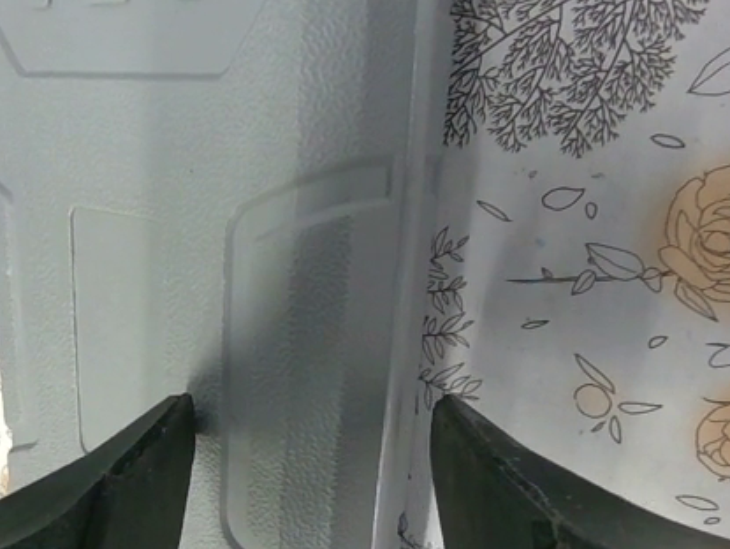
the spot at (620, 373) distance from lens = 14.7 cm
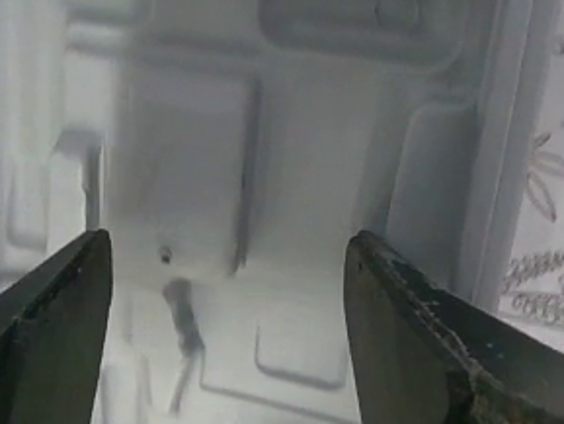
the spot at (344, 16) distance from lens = 14.1 cm
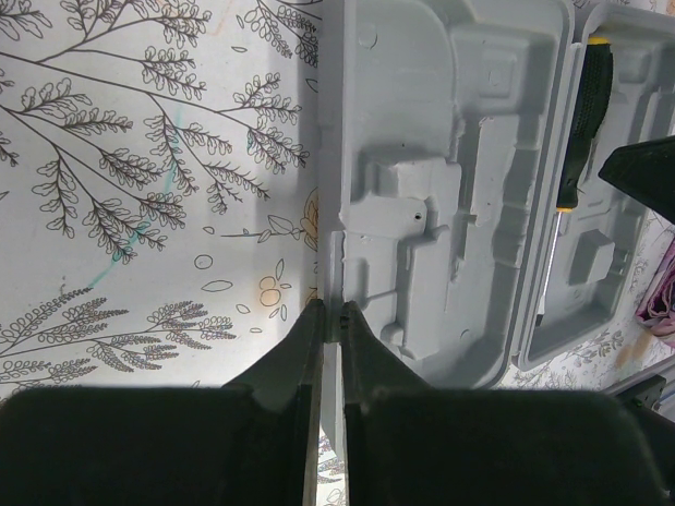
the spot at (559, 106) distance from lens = 19.6 cm
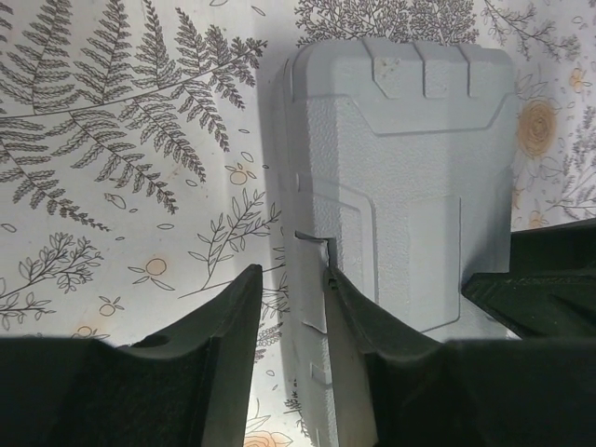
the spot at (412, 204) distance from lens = 15.7 cm
